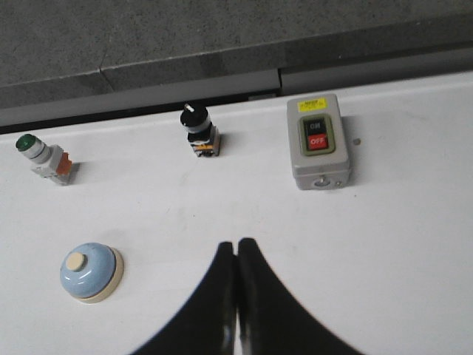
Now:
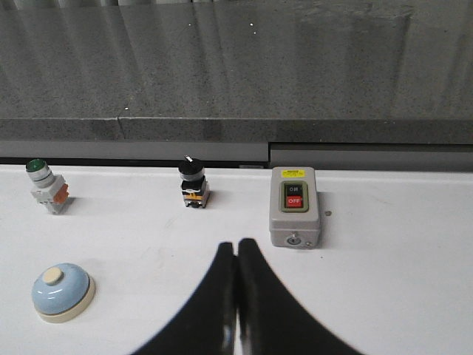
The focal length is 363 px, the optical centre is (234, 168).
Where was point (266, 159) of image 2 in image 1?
[277, 85]
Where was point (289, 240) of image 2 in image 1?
[317, 183]
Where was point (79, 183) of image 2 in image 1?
[79, 145]
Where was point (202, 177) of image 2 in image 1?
[209, 124]
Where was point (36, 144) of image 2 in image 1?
[23, 110]
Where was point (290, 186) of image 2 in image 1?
[310, 122]
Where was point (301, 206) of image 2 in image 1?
[327, 147]
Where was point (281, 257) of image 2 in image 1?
[310, 200]
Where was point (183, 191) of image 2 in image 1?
[191, 143]
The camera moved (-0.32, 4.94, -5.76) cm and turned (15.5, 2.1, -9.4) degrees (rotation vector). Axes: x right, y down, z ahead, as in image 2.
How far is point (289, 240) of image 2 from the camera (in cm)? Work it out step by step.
In image 1: (317, 183)
Lens distortion: small
Without the rotation = (317, 183) rotated by (-15.5, -2.1, 9.4) degrees = (295, 297)
Shift in y = 297 - 240 = 57 px
Pixels from centre = 297 - 168 = 129 px
Depth = (focal length × move down - pixels from centre × move ahead) / shift = (363 × 4.94 - 129 × (-5.76)) / 57 = (1793.22 - (-743.04)) / 57 = 2536.26 / 57 = 44.5 cm
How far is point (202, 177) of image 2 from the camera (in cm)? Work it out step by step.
In image 1: (209, 124)
Lens distortion: small
Without the rotation = (209, 124) rotated by (-15.5, -2.1, 9.4) degrees = (195, 218)
Shift in y = 218 - 177 = 41 px
Pixels from centre = 218 - 168 = 50 px
Depth = (focal length × move down - pixels from centre × move ahead) / shift = (363 × 4.94 - 50 × (-5.76)) / 41 = (1793.22 - (-288)) / 41 = 2081.22 / 41 = 50.8 cm
